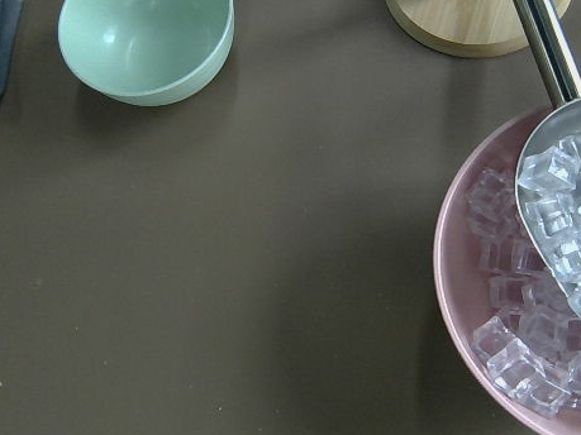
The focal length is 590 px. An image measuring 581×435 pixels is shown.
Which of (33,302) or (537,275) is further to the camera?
(33,302)

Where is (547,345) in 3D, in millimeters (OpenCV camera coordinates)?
(148, 74, 329)

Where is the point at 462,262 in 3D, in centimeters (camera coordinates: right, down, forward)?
(11.0, 2.9, 36.8)

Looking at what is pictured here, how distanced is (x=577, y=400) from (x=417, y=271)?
12.8 cm

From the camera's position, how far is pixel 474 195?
0.349 m

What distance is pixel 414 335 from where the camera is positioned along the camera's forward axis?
1.302 ft

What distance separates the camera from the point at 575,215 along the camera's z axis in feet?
1.021

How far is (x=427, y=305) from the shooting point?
401 mm

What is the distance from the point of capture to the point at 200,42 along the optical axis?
48.0 centimetres

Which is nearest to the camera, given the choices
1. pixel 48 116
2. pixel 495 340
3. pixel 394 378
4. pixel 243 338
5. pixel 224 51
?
pixel 495 340

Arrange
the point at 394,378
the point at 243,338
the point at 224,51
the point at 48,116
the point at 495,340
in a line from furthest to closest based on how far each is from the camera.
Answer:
1. the point at 48,116
2. the point at 224,51
3. the point at 243,338
4. the point at 394,378
5. the point at 495,340

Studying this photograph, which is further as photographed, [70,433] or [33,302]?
[33,302]

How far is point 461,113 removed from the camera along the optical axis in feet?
1.425

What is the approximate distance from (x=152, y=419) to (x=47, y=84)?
290 millimetres

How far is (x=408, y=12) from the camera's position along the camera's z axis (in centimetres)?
45.2

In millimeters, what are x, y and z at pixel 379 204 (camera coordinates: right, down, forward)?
(65, -10, 426)

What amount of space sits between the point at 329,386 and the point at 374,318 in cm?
5.5

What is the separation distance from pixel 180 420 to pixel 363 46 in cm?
31.3

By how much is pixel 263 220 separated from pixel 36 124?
214 mm

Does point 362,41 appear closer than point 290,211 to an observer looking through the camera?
No

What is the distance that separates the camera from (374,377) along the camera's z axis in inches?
15.53

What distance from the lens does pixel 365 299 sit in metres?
0.409

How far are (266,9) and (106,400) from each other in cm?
32.9
